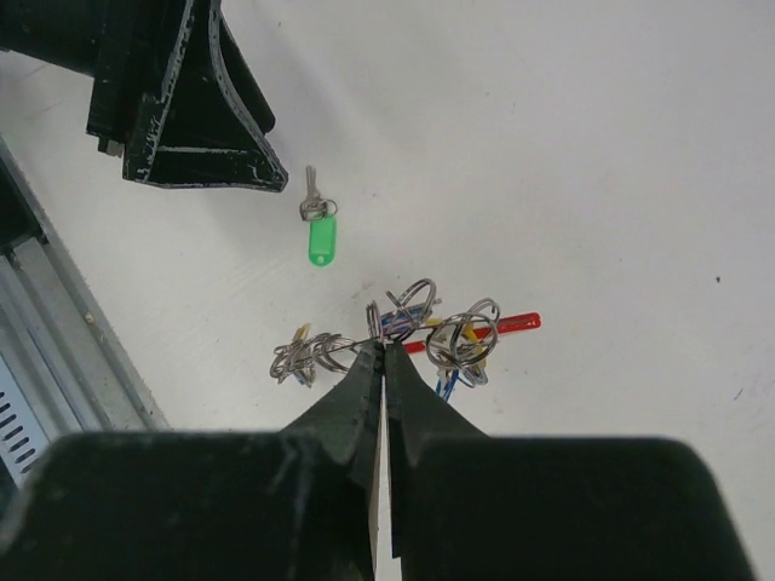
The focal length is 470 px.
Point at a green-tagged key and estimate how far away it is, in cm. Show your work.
Pixel: (321, 229)
Edges: (322, 218), (322, 265)
Size in pixels = 265 - 218 = 47 px
Actual size ≈ 4.2 cm
Distance = focal length · actual size / size in pixels = 470 · 4.2 / 47 = 42.0 cm
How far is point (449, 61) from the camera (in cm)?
44.3
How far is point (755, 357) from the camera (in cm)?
40.4
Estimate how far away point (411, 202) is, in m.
0.42
